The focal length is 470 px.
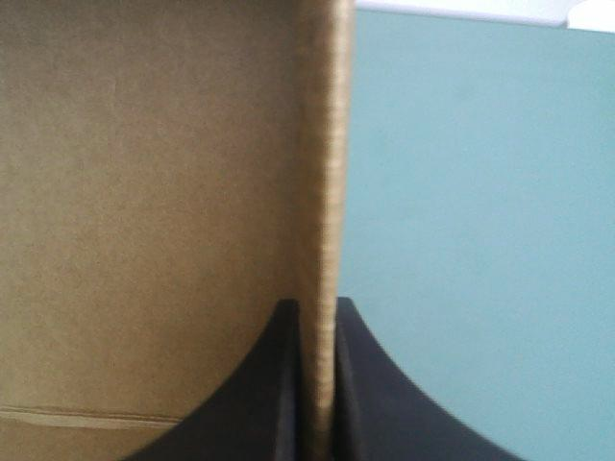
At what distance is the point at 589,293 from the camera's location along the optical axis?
0.38 meters

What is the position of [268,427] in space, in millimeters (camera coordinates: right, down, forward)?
(-5, 31, 67)

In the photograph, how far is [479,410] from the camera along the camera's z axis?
0.35 meters

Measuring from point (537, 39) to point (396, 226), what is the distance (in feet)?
0.76

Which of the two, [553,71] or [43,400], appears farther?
[553,71]

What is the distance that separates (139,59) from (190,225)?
0.05 metres

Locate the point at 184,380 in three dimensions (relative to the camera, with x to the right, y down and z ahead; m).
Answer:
(-0.041, 0.058, 0.162)

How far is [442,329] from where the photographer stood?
1.199 ft

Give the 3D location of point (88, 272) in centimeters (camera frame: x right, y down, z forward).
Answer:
(-6.9, 2.0, 15.3)

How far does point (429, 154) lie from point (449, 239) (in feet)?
0.24

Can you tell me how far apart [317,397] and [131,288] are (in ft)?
0.28

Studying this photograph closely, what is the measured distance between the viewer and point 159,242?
0.15m

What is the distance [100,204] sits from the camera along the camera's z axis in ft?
0.48

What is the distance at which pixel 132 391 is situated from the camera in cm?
16.3

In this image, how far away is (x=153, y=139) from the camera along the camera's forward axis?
0.14m

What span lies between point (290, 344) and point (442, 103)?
36.3cm

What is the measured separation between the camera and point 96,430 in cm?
16.7

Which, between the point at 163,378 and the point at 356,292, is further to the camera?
the point at 356,292

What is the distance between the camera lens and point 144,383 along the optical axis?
16.2 centimetres

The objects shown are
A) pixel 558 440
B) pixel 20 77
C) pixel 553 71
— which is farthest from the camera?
pixel 553 71

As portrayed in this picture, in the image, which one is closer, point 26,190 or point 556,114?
point 26,190

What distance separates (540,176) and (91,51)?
0.37 metres

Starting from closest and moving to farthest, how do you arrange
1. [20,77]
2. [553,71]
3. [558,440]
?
[20,77] < [558,440] < [553,71]
